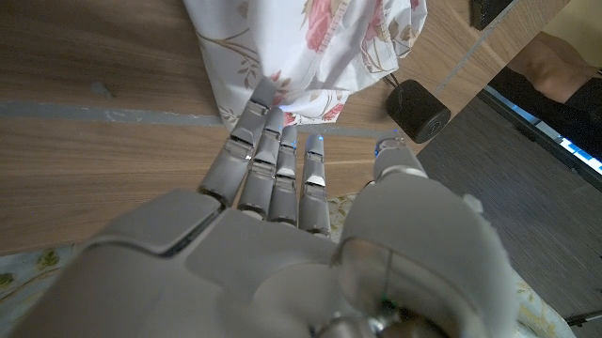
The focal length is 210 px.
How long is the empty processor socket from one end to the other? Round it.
I can't answer that: there isn't an empty processor socket in the photo.
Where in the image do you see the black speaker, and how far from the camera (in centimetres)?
[419, 111], 39 cm
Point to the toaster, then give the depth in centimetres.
I don't see any toaster in this image.
